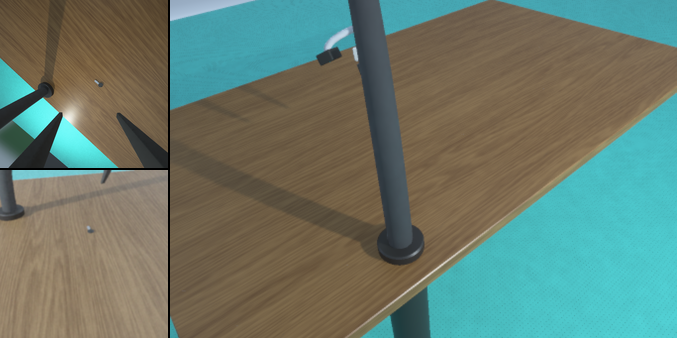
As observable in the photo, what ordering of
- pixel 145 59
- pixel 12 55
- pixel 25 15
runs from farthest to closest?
pixel 12 55 > pixel 25 15 > pixel 145 59

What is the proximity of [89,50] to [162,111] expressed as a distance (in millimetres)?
341

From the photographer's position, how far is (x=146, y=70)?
0.651 feet

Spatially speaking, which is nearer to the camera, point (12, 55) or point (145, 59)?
point (145, 59)

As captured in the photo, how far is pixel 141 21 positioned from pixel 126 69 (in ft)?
0.40

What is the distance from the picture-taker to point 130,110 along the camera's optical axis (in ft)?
0.87

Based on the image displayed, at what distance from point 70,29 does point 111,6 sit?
0.13 meters

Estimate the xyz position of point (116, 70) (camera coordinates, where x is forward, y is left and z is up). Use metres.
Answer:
(0.222, -0.114, 0.048)

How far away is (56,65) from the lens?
0.919ft

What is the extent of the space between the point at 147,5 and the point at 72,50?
219 millimetres

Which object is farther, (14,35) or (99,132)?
(99,132)

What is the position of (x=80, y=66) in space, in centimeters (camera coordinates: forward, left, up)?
(25.3, 1.4, 6.9)

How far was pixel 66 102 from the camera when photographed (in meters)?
0.35

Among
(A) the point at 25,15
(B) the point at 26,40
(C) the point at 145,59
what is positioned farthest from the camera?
(B) the point at 26,40

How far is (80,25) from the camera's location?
0.659 feet

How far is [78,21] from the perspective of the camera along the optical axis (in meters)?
0.20

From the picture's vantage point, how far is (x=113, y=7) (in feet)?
0.54

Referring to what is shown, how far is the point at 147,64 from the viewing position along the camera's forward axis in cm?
19.2

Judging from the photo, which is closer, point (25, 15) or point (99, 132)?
point (25, 15)

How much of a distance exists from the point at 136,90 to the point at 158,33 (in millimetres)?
166

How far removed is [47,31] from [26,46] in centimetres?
13.9

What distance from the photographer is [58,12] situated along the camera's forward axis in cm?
20.3

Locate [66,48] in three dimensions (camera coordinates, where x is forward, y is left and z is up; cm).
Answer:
(24.1, 6.8, 13.5)
